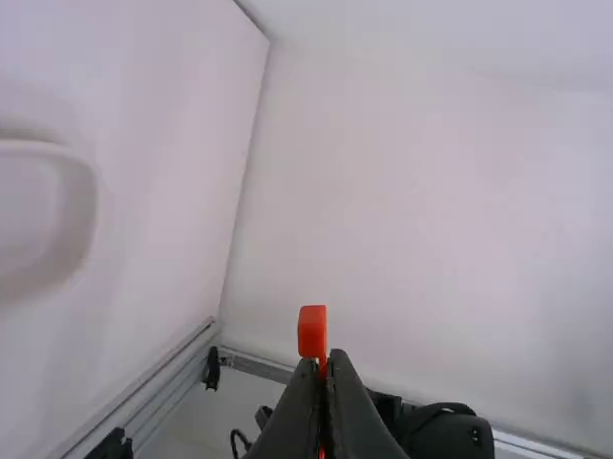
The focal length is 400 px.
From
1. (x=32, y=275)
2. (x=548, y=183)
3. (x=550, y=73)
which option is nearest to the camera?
(x=32, y=275)

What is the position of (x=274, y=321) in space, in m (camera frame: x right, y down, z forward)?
(-0.083, 0.238, 1.028)

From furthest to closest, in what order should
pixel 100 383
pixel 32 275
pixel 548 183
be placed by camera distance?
pixel 548 183 > pixel 100 383 > pixel 32 275

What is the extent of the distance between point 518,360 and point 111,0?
103.1 cm

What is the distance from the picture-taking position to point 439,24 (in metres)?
0.646

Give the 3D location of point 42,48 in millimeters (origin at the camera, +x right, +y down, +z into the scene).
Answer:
(-237, -163, 361)

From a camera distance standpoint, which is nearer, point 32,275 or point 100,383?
point 32,275

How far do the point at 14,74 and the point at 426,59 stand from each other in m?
0.735

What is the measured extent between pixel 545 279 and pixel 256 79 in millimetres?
800

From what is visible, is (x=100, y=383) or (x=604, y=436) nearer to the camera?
(x=100, y=383)

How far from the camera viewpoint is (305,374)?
8.0 cm

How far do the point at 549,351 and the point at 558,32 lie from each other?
0.694m

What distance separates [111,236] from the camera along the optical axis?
0.526 m

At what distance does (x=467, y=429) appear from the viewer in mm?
253

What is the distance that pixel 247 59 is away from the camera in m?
0.813

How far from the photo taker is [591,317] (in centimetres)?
87.3

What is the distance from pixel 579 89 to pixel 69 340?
3.352 feet

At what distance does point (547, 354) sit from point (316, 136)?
751mm

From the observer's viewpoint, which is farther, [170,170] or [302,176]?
[302,176]

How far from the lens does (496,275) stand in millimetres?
903

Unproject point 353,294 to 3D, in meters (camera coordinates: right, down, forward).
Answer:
(0.116, 0.161, 0.978)

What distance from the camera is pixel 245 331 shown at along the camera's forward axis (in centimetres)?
104.6

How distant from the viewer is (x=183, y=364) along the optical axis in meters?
0.806
